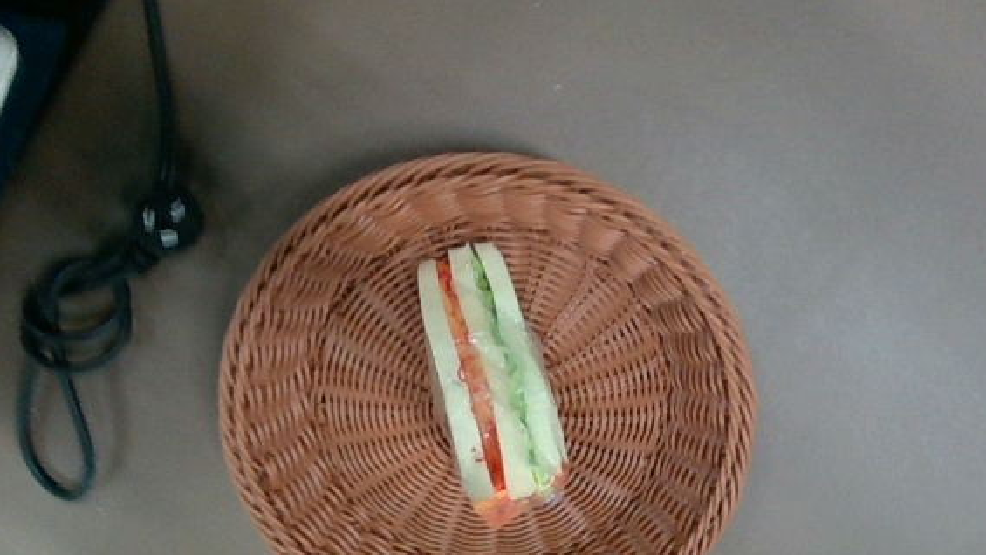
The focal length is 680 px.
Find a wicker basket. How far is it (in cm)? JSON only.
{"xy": [301, 454], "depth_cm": 41.1}
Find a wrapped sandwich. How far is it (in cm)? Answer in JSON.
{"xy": [487, 379], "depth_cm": 32.5}
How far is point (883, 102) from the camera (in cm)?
37.0
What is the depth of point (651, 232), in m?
0.34
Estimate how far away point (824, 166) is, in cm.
38.0
